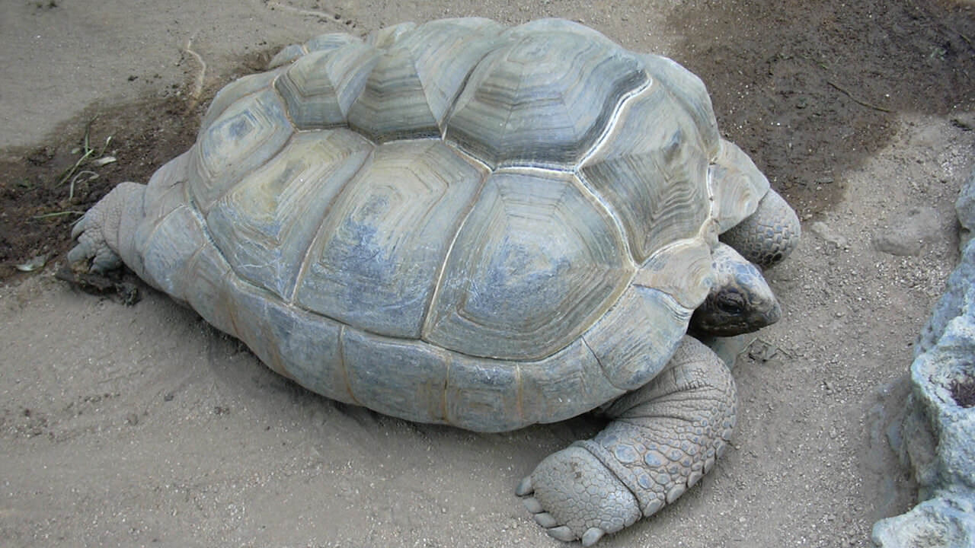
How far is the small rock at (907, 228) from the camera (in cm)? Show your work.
Edge pixels: (881, 251), (935, 209)
Real size ≈ 31.9 cm
Size in the image = sqrt((935 - 881)^2 + (251 - 209)^2) = 68 px
Focal length ≈ 760 px
Depth = focal length * real size / size in the image = 760 * 31.9 / 68 = 356.5 cm
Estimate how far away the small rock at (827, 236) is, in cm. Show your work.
Edge pixels: (811, 223), (846, 248)
Real size ≈ 20.9 cm
Size in the image = sqrt((846 - 811)^2 + (248 - 223)^2) = 43 px
Depth = focal length * real size / size in the image = 760 * 20.9 / 43 = 369.4 cm
